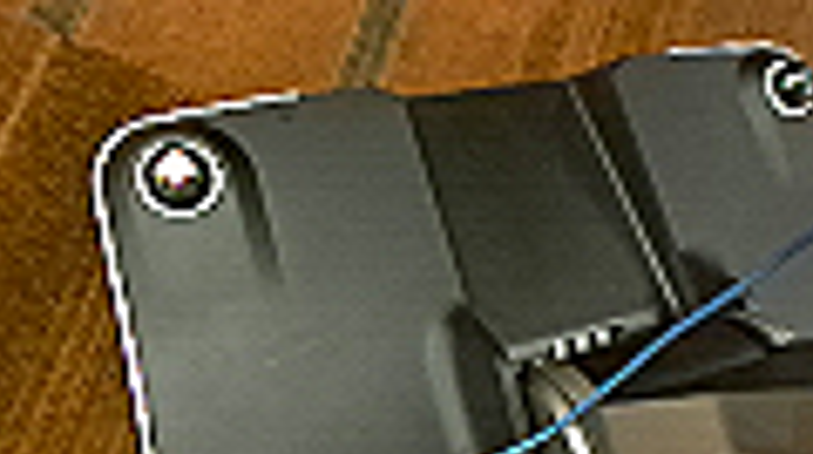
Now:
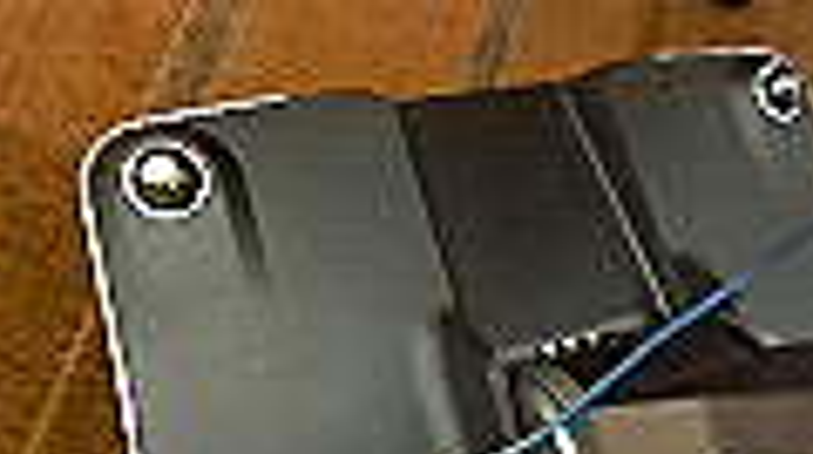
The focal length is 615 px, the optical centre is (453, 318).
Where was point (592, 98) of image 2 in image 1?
[601, 89]
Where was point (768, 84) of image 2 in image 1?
[779, 80]
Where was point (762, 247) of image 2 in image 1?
[768, 238]
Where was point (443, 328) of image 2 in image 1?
[452, 317]
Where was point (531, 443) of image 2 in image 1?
[540, 432]
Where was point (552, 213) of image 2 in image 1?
[559, 204]
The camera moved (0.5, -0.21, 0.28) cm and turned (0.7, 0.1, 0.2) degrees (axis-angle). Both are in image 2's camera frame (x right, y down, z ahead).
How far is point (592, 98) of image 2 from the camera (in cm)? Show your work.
Same point in image 1: (601, 89)
Lens distortion: small
Corrected for the turn = (601, 89) rotated by (-0.7, -0.1, -0.2) degrees = (598, 97)
Parallax in x = 598 - 592 = 6 px, too small to triangulate
Depth ~ 53.2 cm
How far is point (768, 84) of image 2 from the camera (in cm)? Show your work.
Same point in image 1: (779, 80)
Lens distortion: small
Corrected for the turn = (779, 80) rotated by (-0.7, -0.1, -0.2) degrees = (775, 88)
Parallax in x = 775 - 768 = 7 px, too small to triangulate
Depth ~ 56.0 cm
